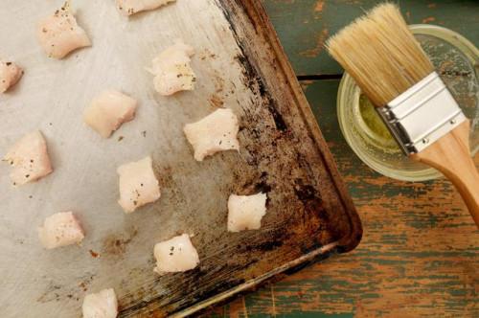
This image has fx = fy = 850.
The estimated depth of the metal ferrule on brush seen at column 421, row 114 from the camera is 53.3 cm.
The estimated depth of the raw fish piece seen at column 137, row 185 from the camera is 59.0 cm.
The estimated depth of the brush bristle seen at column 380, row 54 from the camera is 54.7 cm.
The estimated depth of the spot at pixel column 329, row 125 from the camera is 62.4 cm.
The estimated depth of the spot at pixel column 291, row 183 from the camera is 60.5 cm.
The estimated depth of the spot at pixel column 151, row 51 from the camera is 61.2 cm.
